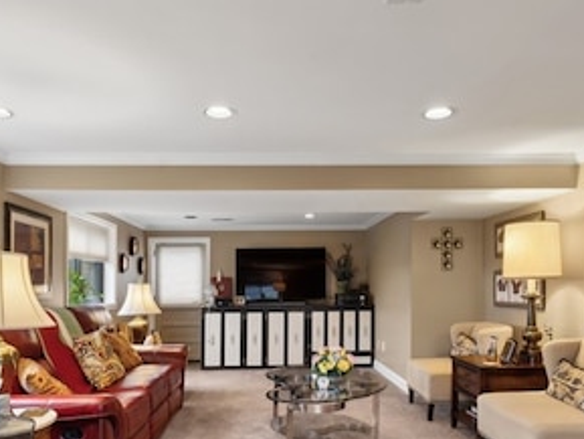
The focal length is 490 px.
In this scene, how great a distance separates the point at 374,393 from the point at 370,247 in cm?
409

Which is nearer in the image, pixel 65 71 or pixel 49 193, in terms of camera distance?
pixel 65 71

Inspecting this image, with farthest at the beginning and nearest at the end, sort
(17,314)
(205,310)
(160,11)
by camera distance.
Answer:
(205,310) > (17,314) > (160,11)

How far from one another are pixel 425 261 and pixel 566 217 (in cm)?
174

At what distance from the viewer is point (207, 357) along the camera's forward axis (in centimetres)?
676

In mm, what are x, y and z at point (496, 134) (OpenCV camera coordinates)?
(1334, -517, 3301)

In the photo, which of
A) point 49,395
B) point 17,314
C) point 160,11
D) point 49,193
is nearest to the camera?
point 160,11

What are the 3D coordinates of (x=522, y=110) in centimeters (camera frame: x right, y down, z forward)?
(130, -58, 286)

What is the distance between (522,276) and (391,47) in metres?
2.25

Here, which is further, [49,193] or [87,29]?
[49,193]

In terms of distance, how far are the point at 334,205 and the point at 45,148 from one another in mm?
2341

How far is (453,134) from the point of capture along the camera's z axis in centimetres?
331

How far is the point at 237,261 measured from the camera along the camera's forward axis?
24.3 ft

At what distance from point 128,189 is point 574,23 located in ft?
9.96

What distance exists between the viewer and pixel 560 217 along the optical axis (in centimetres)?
399

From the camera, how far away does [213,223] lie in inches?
282

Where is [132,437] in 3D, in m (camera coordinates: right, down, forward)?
(-1.00, 1.37, 2.91)

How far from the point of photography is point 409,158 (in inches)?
152

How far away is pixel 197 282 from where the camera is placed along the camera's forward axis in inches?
295

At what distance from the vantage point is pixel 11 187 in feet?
12.6

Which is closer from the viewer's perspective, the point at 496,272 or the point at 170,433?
the point at 170,433

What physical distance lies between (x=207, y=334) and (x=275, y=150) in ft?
12.8

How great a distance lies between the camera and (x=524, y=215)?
4584 mm
